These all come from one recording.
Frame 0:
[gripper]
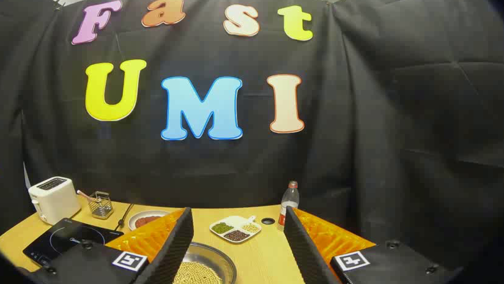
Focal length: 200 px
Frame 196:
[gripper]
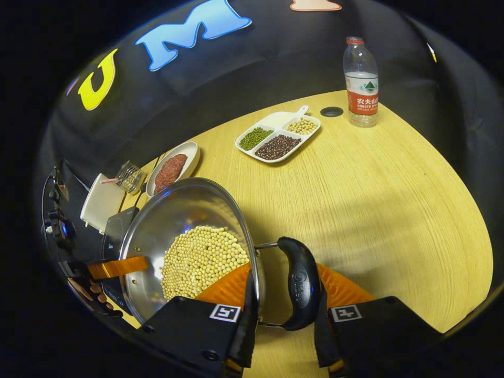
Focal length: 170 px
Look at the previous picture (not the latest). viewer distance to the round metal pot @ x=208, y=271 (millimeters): 424
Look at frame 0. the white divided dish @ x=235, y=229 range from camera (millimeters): 654
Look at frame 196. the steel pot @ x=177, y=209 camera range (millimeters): 241
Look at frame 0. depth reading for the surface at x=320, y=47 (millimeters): 866
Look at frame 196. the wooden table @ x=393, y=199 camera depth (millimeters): 159
